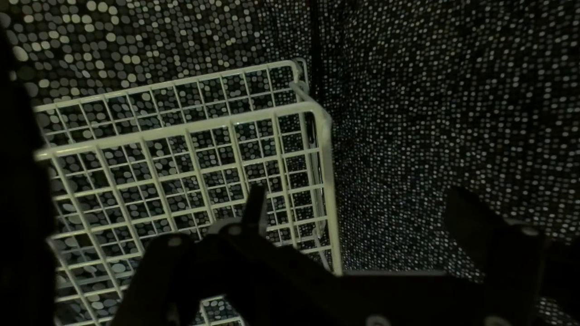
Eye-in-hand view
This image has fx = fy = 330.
- Seen from the camera, which is farther off, pixel (505, 45) or pixel (302, 54)?
- Pixel (302, 54).
- What distance separates pixel (121, 182) from the camera (m)?
- 0.575 m.
- Depth estimate for pixel (403, 55), please. Answer in m.
- 0.432 m.
- How far is pixel (505, 45) located from pixel (403, 55) (m)?
- 0.116 m.
